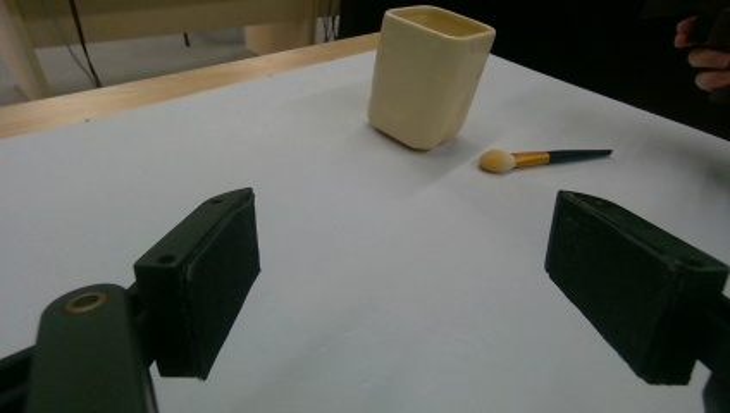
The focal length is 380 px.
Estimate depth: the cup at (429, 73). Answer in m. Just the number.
0.313
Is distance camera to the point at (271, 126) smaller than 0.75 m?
yes
